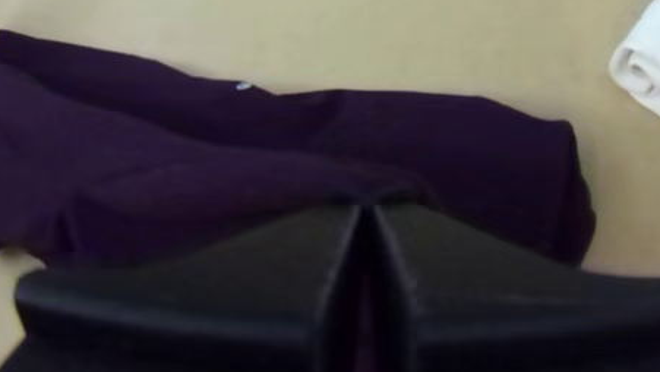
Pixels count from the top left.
[request] Estimate the distance that separates the point at (659, 135) and the point at (106, 362).
A: 33.4 inches
B: 19.1 inches
C: 6.2 inches
D: 10.9 inches
[reply] D
[request] Tell me the distance from the viewpoint to the point at (659, 135).
A: 15.1 inches
B: 25.0 inches
C: 9.1 inches
[reply] C
[request] dist the point at (148, 365) to the point at (189, 63)?
A: 3.7 inches
B: 14.5 inches
C: 5.8 inches
D: 9.2 inches
[reply] B
[request] Range to the point at (189, 63)?
A: 15.0 inches
B: 26.8 inches
C: 47.6 inches
[reply] A
[request] What's the camera's distance to the point at (613, 257)?
A: 8.9 inches
B: 14.5 inches
C: 23.5 inches
D: 5.5 inches
[reply] A
[request] How far back from the lens is the point at (148, 365)?
A: 0.8 inches
B: 1.8 inches
C: 0.4 inches
D: 3.9 inches
[reply] B
